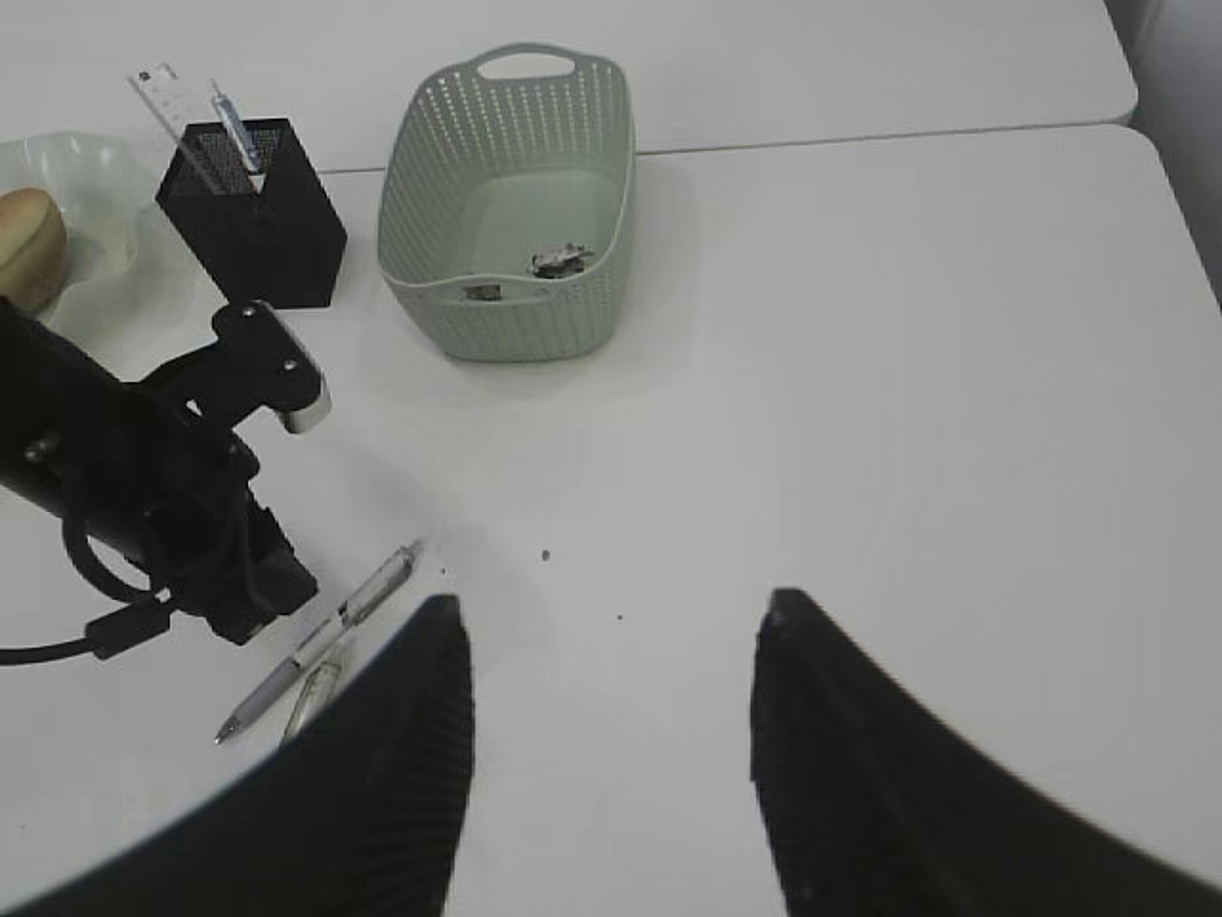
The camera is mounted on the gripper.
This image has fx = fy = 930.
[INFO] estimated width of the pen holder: 9.6 cm
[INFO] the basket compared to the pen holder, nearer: the pen holder
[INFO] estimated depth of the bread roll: 68.0 cm
